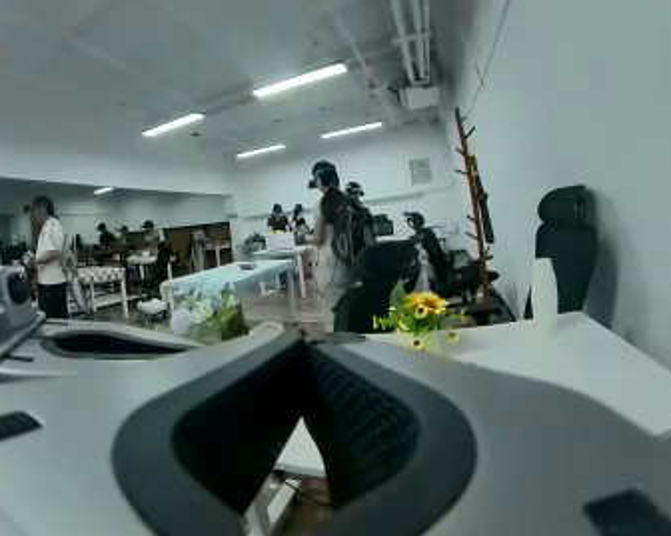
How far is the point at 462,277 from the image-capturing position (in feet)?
9.355

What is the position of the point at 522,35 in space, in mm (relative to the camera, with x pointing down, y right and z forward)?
(-1108, 1014, 1121)

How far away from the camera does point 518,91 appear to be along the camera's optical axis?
1463 millimetres

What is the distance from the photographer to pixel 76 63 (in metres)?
2.468

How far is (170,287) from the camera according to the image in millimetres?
2554

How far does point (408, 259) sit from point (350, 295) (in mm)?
247

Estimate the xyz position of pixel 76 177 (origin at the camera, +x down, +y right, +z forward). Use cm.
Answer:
(-118.2, -406.3, 360.3)

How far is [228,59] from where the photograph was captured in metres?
3.165

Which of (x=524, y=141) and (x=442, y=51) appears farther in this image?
(x=442, y=51)

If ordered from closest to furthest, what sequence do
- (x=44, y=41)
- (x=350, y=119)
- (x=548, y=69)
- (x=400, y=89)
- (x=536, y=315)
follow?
(x=536, y=315) < (x=548, y=69) < (x=44, y=41) < (x=400, y=89) < (x=350, y=119)

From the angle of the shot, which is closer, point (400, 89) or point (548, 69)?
point (548, 69)

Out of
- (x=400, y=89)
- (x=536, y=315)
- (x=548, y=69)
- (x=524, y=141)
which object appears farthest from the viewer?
(x=400, y=89)

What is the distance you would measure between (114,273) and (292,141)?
3.716 metres

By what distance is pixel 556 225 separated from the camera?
117.1 cm

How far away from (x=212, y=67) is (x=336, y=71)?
6.205ft

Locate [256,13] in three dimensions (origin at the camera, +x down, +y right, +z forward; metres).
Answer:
(-2.729, -0.836, 2.422)

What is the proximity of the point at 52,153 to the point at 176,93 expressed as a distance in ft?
7.164

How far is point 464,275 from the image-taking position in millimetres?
2849

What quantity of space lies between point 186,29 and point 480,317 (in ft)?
12.834

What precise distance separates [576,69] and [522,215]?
1.384 metres

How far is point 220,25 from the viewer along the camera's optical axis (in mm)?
2507

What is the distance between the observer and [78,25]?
1896 millimetres

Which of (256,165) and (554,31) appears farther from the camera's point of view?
(256,165)
